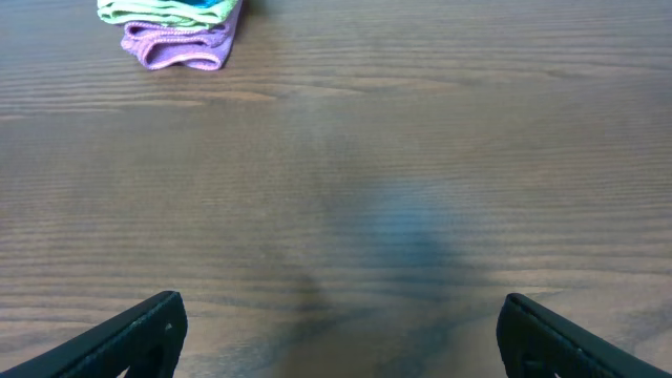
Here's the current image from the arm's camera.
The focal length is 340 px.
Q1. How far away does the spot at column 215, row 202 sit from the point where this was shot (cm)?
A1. It's roughly 23.7 centimeters from the lens.

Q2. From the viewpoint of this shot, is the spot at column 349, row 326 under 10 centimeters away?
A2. no

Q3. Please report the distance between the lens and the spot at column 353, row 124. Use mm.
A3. It's about 274 millimeters away.

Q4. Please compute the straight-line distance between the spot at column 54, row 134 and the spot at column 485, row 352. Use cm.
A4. It's about 35.7 centimeters.

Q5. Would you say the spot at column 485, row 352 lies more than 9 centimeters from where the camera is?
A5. yes

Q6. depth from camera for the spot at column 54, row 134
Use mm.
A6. Looks like 282 millimeters.

